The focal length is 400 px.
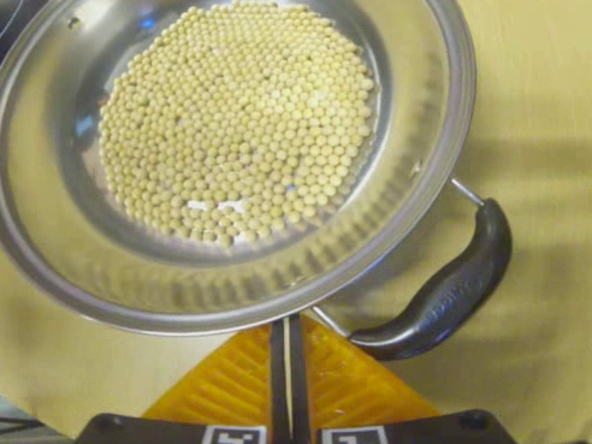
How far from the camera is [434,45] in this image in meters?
0.164

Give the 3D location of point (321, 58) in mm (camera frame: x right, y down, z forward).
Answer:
(17, -118, 227)

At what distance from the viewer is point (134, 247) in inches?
8.37

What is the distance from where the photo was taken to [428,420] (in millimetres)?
74

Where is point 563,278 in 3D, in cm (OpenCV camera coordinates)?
(15.5, 4.4, 18.5)

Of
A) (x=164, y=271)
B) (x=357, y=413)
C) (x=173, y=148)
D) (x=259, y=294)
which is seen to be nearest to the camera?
(x=357, y=413)

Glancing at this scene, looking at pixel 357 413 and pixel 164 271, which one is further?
pixel 164 271

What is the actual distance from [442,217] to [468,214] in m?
0.016

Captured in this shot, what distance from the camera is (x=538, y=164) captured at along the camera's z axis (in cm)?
20.1

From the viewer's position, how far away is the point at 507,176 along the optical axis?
0.667ft

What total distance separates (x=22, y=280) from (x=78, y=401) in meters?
0.109

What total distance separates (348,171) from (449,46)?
3.66 inches

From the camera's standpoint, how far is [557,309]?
0.182 metres

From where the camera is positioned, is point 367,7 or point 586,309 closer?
point 586,309

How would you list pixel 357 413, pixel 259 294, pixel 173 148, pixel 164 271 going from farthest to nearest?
pixel 173 148
pixel 164 271
pixel 259 294
pixel 357 413

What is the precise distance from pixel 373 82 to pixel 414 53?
0.124 ft

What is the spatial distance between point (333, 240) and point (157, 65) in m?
0.189

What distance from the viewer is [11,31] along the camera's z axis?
0.751 ft

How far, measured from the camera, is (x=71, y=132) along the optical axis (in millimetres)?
235

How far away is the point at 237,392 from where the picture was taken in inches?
3.93

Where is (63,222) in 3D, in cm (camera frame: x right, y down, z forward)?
(-14.1, 0.5, 20.5)

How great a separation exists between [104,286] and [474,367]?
0.657 feet

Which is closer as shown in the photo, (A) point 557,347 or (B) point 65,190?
(A) point 557,347
